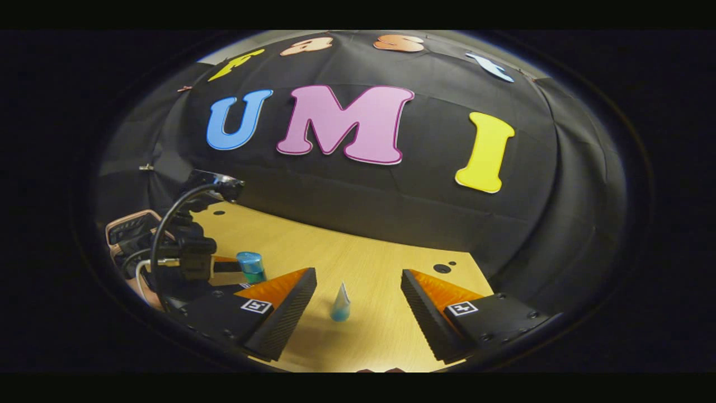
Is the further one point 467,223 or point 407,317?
point 467,223

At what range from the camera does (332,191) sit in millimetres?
548

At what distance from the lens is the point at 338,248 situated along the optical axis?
0.495 meters

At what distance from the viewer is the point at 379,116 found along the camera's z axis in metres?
0.408

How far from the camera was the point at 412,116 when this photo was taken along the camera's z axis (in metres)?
0.392

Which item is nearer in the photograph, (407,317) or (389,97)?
(407,317)

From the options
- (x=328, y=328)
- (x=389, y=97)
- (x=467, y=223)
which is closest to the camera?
(x=328, y=328)

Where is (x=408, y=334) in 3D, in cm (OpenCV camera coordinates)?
(8.8, 23.7, 20.8)

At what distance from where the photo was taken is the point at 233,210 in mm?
614

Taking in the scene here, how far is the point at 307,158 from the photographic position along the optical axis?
0.508 m

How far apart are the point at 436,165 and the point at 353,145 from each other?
256 millimetres

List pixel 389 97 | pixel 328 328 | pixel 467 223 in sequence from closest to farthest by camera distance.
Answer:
1. pixel 328 328
2. pixel 389 97
3. pixel 467 223

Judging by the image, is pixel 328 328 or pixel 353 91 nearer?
pixel 328 328

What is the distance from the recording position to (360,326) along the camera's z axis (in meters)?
0.226

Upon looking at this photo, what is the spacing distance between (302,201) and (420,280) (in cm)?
54.2

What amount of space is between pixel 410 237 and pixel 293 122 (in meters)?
0.605

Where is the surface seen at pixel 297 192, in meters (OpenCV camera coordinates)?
(-0.216, -0.092, 0.573)

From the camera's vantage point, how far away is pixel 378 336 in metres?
0.204

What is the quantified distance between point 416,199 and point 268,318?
51.8 cm

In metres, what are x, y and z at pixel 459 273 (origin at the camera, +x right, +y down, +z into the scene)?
(0.310, 0.205, 0.416)

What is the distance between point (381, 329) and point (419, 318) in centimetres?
19.6

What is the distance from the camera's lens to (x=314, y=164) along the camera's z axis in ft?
1.686

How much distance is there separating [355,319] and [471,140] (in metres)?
0.611
